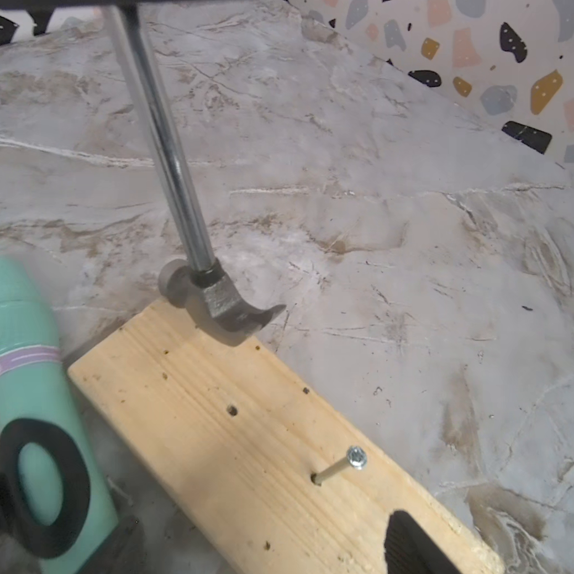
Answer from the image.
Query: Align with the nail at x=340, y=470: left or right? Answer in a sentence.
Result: From the hand's current position, the nail at x=340, y=470 is to the right.
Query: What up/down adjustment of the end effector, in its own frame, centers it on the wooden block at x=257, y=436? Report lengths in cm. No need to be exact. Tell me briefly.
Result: Go 3 cm down.
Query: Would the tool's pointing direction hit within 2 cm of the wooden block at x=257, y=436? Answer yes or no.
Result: No.
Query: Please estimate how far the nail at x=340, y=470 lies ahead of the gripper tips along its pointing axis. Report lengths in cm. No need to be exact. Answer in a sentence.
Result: In the pointing direction, the distance still to close between the jaws and the nail at x=340, y=470 is 5 cm.
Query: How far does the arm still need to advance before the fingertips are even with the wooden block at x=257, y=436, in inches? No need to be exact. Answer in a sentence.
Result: The approach-axis offset between the TCP and the wooden block at x=257, y=436 is 3 in.
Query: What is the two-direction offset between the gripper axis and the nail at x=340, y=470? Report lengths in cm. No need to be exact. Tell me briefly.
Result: Move 3 cm right and 4 cm down.
